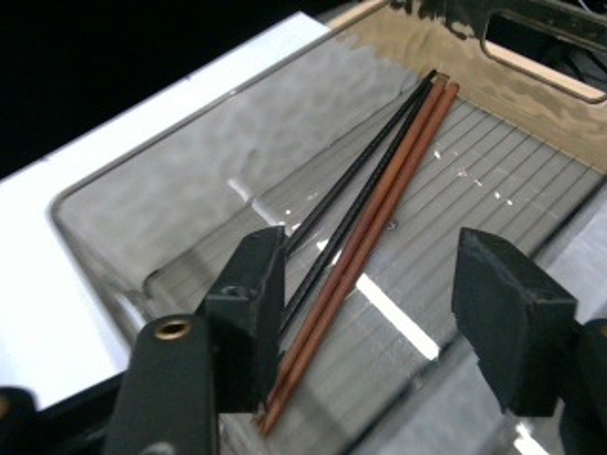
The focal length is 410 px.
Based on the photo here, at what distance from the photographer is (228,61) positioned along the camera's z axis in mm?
351

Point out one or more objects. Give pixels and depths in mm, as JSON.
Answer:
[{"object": "chopsticks", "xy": [359, 232], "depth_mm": 226}]

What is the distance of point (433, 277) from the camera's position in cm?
21.2

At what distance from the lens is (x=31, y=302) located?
24.6 centimetres

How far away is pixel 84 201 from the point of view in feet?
0.617

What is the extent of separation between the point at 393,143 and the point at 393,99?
0.049m

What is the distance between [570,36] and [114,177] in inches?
9.58

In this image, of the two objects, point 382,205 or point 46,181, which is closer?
point 382,205

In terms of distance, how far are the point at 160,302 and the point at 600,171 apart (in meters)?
0.264

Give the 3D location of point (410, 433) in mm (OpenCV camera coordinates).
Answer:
(46, 89, 173)

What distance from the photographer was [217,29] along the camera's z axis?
396 millimetres

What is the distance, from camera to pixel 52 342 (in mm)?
229

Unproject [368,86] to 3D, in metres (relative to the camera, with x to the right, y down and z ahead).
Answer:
(0.043, -0.093, 0.268)

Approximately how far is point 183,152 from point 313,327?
108 millimetres

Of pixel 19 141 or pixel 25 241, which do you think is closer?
pixel 25 241

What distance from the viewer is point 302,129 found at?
252mm

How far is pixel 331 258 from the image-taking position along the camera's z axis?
22.7 cm
